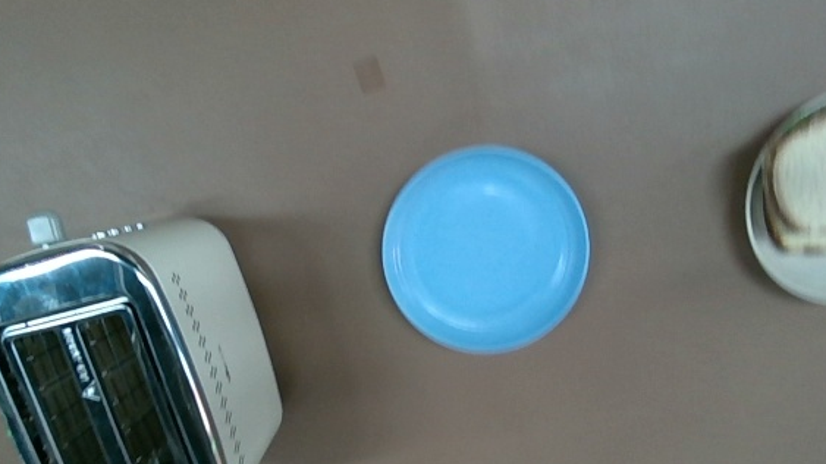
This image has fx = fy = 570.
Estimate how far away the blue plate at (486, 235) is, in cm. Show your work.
Actual span ≈ 20.0 cm
Edge pixels: (383, 248), (589, 248)
Apparent span = 589 - 383 = 206 px
Depth = focal length × actual span / apparent span = 570 × 20.0 / 206 = 55.3 cm
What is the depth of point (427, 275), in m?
0.57
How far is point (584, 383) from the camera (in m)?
0.60
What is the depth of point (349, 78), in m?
0.54
